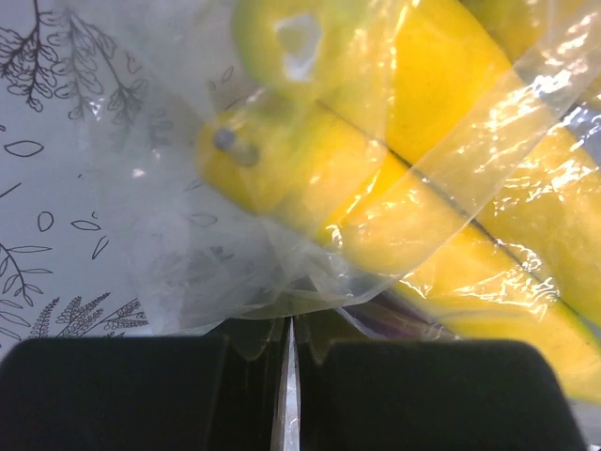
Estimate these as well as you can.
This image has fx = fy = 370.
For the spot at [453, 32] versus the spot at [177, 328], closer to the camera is the spot at [453, 32].
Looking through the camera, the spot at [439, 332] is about 13.1 centimeters away.
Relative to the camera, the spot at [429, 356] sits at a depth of 3.2 centimeters.
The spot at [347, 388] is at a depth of 3.1 centimeters.
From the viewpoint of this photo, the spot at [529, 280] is 12.5 centimeters away.
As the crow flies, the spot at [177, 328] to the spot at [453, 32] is 13.0 centimeters.
